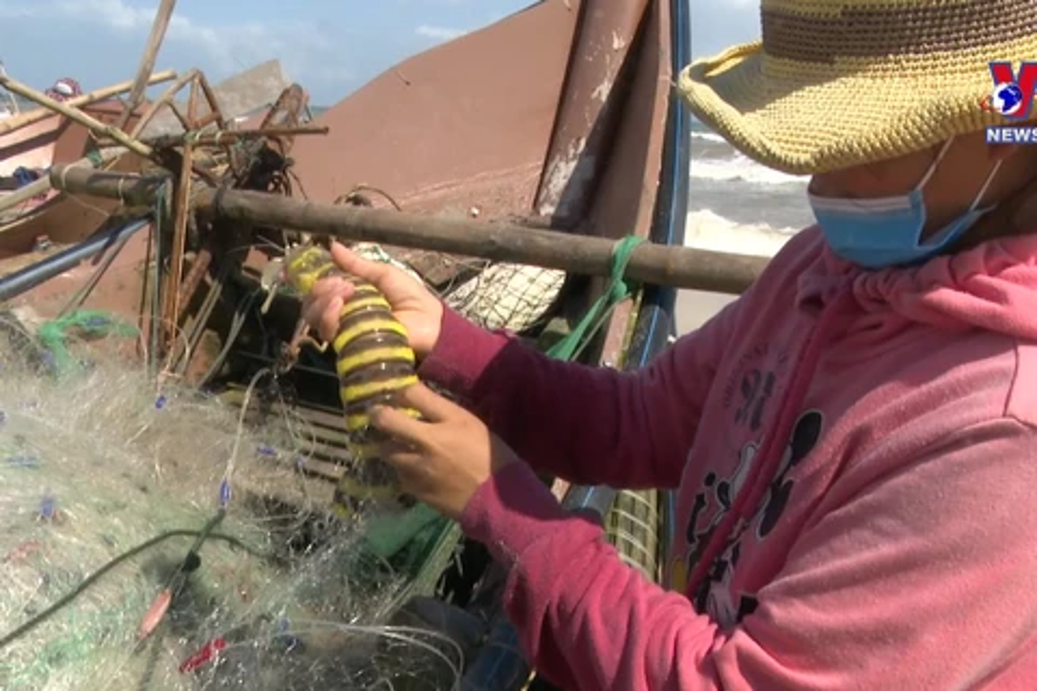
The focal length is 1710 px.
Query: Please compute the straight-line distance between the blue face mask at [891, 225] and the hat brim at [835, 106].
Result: 9.4 cm.
